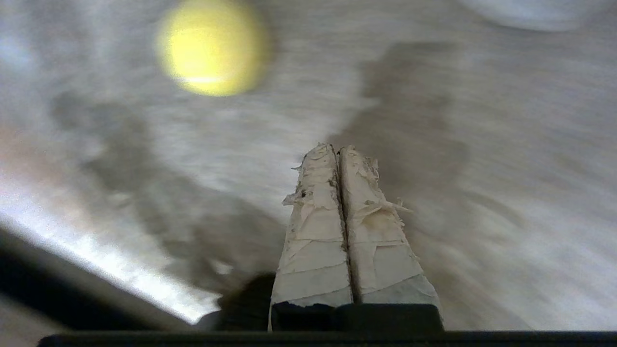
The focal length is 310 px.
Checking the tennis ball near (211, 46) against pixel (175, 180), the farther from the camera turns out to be pixel (175, 180).
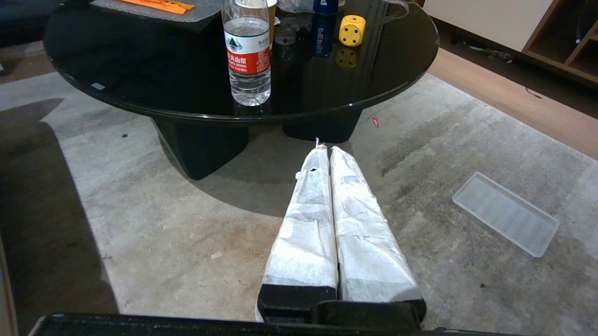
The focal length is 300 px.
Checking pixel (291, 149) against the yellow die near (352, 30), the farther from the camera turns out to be pixel (291, 149).
